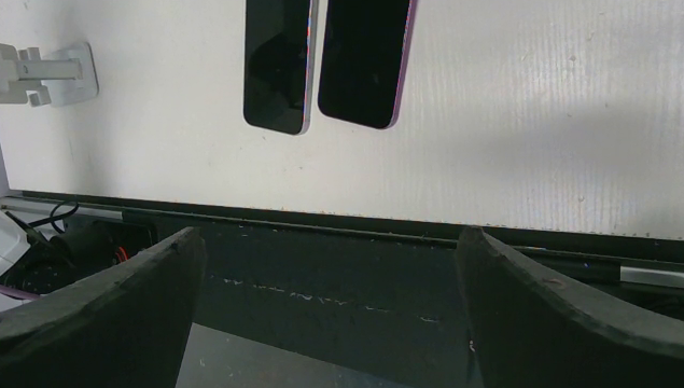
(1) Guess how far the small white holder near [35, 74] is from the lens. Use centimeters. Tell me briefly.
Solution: In camera coordinates, the small white holder near [35, 74] has a depth of 49.2 cm.
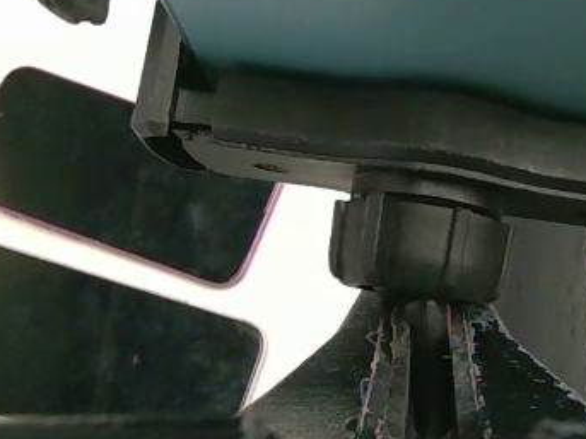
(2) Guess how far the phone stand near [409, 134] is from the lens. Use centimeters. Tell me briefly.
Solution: In camera coordinates, the phone stand near [409, 134] has a depth of 10.0 cm.
